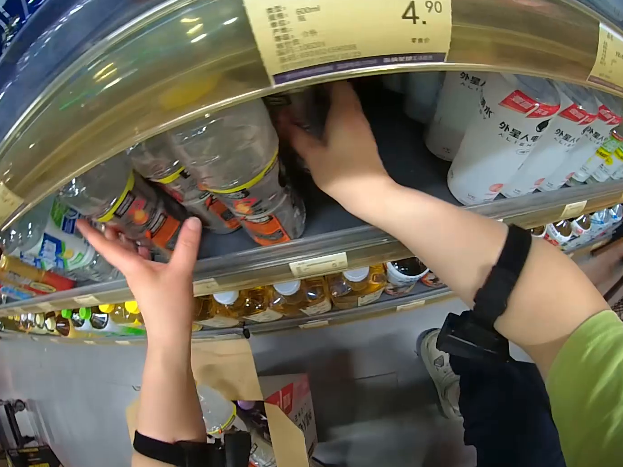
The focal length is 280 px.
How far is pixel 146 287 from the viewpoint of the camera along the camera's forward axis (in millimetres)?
211

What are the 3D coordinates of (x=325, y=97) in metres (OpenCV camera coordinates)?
(0.013, -0.125, 0.232)

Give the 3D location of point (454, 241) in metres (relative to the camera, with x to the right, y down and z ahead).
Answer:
(0.102, 0.005, 0.179)

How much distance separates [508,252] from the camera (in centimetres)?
15.9

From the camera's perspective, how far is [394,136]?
1.201 feet

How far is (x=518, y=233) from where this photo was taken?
0.538ft

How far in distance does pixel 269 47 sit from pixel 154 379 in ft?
0.799

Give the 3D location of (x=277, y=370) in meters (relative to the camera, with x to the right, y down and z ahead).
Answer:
(-0.098, 0.391, 0.721)

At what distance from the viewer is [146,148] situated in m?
0.190

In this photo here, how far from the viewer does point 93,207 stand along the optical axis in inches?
7.55

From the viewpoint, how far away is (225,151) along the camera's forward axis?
0.161 m

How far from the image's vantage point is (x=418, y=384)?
657mm

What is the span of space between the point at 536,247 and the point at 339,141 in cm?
17.7

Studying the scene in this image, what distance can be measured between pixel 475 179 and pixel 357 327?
0.584 meters

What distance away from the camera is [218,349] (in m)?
0.405
